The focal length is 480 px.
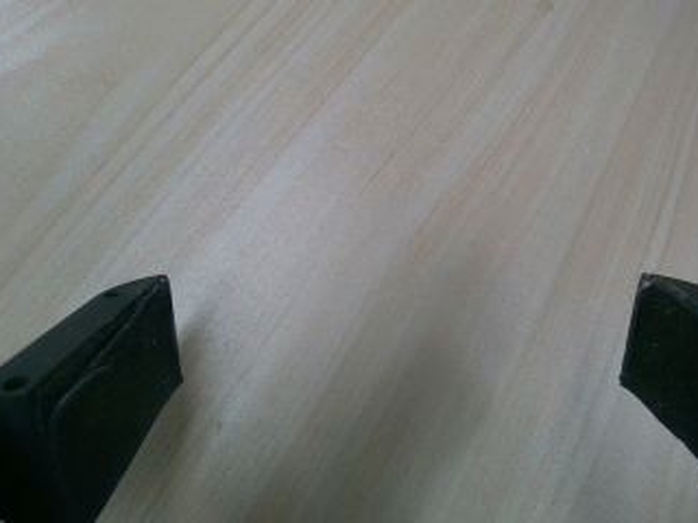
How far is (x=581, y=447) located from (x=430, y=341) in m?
0.046

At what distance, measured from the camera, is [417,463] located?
11.3 centimetres

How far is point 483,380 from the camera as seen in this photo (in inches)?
4.77

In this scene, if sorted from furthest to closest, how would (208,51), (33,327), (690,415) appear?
(208,51) > (33,327) > (690,415)

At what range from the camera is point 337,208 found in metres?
0.131

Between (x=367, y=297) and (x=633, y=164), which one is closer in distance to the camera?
(x=367, y=297)

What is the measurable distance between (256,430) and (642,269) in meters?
0.118

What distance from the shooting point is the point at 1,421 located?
0.055m

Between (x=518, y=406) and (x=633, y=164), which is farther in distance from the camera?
(x=633, y=164)

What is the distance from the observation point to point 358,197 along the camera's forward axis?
0.133 meters

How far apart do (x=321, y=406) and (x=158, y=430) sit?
1.47 inches

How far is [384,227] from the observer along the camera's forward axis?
0.131 meters

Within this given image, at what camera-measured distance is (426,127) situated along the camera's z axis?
0.473 feet

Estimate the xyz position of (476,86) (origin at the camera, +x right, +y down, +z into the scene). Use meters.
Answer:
(0.041, -0.057, 0.152)

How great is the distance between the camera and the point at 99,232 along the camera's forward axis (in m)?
0.120

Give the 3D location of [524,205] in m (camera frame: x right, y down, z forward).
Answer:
(0.052, -0.016, 0.139)

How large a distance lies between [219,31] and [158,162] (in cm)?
4.8

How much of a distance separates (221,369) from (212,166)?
0.180ft

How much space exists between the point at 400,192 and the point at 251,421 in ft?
0.238

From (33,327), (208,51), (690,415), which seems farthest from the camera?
(208,51)

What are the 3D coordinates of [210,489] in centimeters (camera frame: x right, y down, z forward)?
(-3.1, 5.1, 10.5)

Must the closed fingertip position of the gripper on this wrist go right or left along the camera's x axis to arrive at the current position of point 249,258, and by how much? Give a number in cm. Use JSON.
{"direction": "left", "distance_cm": 3.6}

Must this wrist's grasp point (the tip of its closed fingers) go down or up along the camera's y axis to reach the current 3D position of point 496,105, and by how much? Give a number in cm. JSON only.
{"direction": "up", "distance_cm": 5.7}

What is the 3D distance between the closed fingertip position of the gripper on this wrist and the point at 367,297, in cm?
1.3

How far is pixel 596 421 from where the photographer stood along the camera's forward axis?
121 millimetres

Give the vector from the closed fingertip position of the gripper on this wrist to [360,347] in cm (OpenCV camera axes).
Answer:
(-0.8, 1.4, 0.6)

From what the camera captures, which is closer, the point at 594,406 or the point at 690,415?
the point at 690,415
